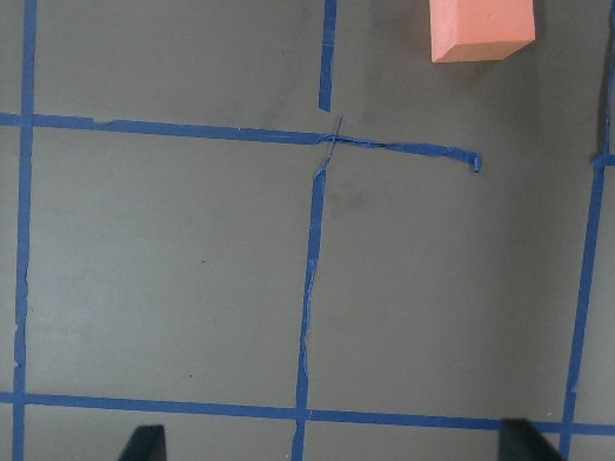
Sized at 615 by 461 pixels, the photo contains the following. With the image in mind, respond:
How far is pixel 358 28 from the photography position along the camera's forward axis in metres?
0.45

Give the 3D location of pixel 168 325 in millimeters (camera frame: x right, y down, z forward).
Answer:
(-119, 81, 465)

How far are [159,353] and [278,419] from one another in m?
0.12

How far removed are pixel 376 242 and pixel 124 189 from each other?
0.22 metres

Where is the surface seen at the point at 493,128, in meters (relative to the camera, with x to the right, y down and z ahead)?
(0.156, -0.085, 0.465)

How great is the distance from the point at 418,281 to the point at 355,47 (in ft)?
0.67

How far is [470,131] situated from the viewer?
1.524 ft

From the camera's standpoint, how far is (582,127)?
46.9 centimetres

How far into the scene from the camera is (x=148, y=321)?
1.520 ft

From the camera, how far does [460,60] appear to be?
45.1 centimetres

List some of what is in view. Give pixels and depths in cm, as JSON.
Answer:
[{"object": "orange block", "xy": [482, 7], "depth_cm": 39.9}]

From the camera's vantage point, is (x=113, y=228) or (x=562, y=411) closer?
(x=113, y=228)

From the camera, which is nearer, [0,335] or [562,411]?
[0,335]

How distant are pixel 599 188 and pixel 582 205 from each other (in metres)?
0.02

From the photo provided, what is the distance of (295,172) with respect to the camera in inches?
18.06

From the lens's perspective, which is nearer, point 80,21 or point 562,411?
point 80,21

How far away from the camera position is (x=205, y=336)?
1.533ft

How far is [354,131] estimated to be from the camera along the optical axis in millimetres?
459
